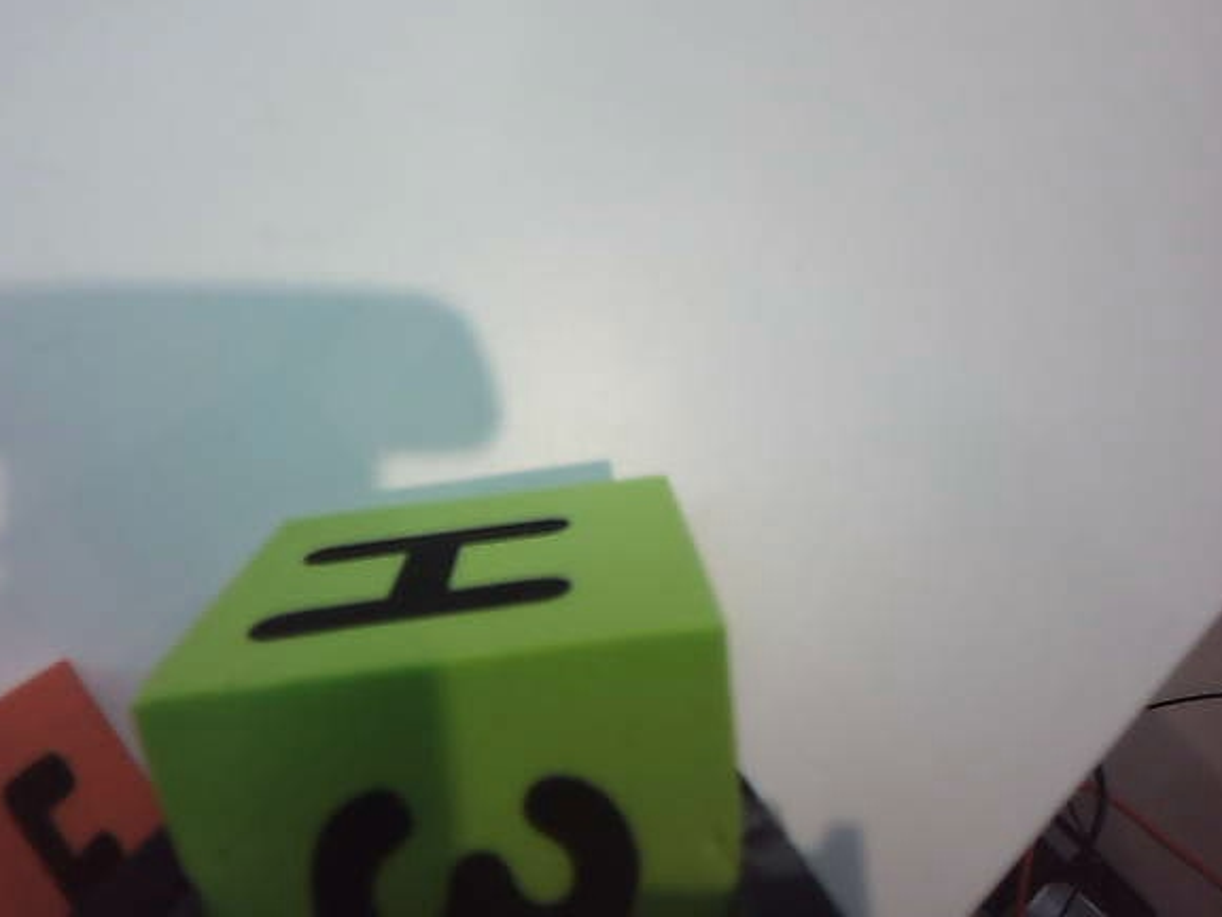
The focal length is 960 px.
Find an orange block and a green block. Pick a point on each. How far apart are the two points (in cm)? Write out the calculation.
Orange block: at (13, 811), depth ≈ 11.5 cm
Green block: at (469, 724), depth ≈ 8.2 cm
Offset across the image ≈ 6.1 cm
Depth offset = 11.5 - 8.2 = 3.3 cm
Distance = √(offset across the image² + depth offset²) = √(6.1² + 3.3²) = 6.9 cm
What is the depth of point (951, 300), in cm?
16.3
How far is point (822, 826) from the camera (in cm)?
15.8
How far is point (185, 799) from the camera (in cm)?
8.3
